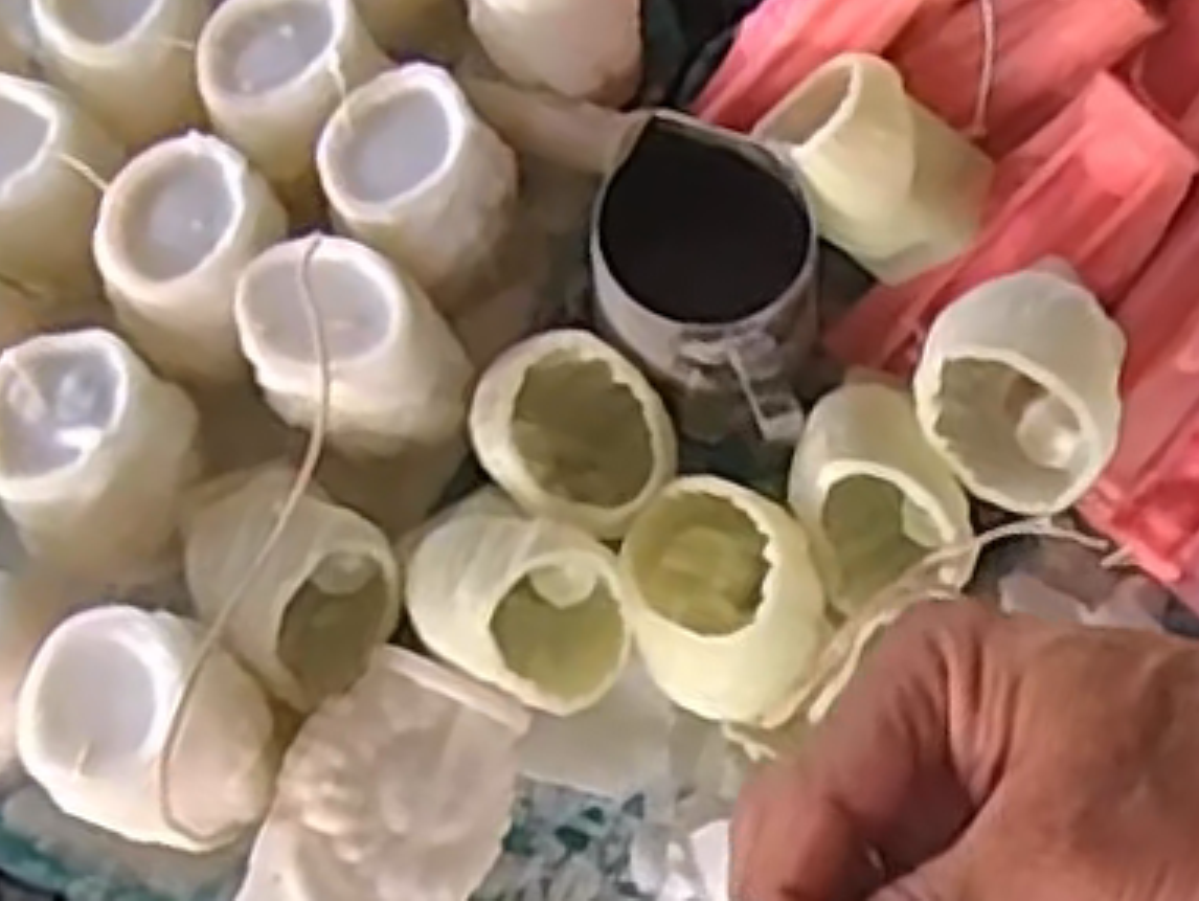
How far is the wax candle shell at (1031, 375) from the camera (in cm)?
62.8
